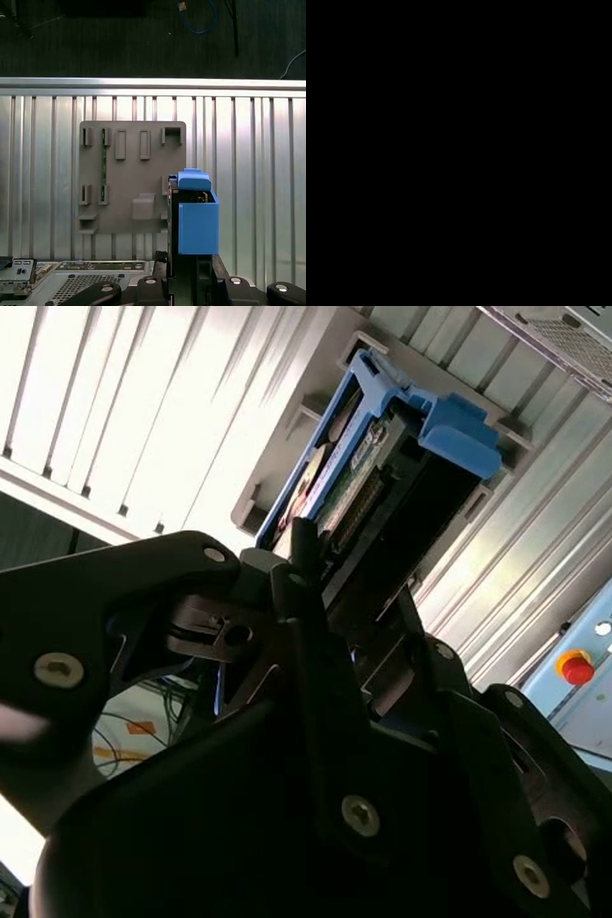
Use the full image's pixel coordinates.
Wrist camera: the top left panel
Operator: distance the disk at (197, 226) and the point at (1, 122)
Use centimetres. A rough figure will do.
Robot: 52
Operator: Which is closer to where the photo was taken from, the point at (298, 202) or the disk at (197, 226)?
Robot: disk at (197, 226)
Operator: Tell me the distance from the viewpoint to the point at (154, 249). Use centimetres. A rough figure will do.
Robot: 49
Operator: Of the point at (1, 122) and the point at (181, 46), which one is farther from the camera?
Robot: point at (181, 46)
Operator: Which lies at the greater depth: the point at (190, 57) or the point at (175, 199)?
Robot: point at (190, 57)
Operator: How far into the scene is the point at (36, 74), counting from the camera in centimetres? A rough figure will do.
Robot: 136
Operator: What is the Euclidean distance between the point at (36, 74) and the point at (181, 46) in centimetres? A rough figure will do.
Robot: 77
